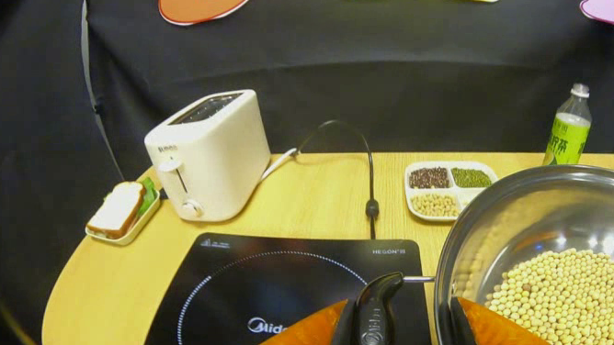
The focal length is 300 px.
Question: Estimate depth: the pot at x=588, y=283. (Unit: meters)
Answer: 0.126 meters

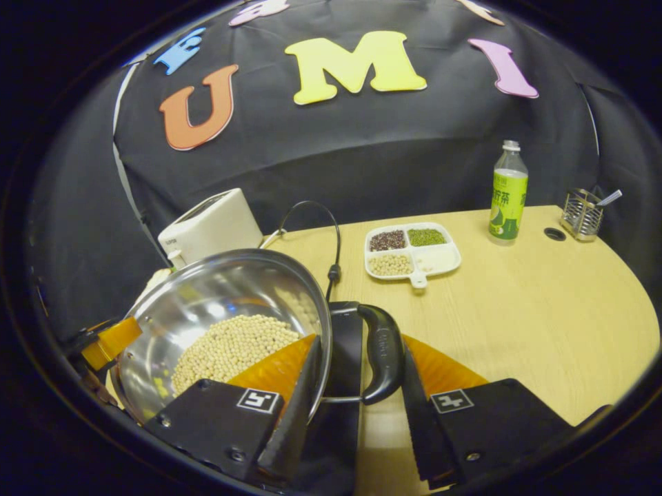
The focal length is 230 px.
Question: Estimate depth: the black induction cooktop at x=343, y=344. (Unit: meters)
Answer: 0.194 meters

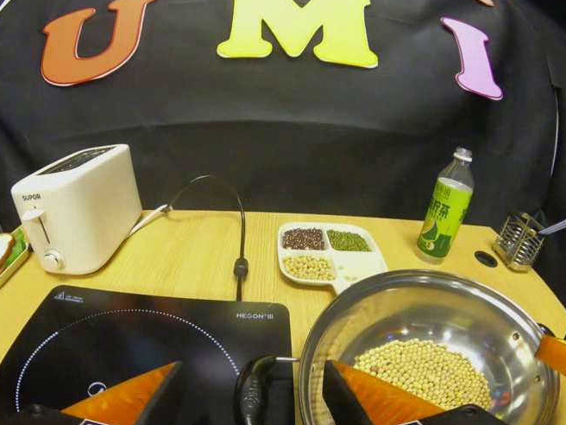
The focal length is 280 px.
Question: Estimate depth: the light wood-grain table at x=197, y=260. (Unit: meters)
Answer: 0.364 meters

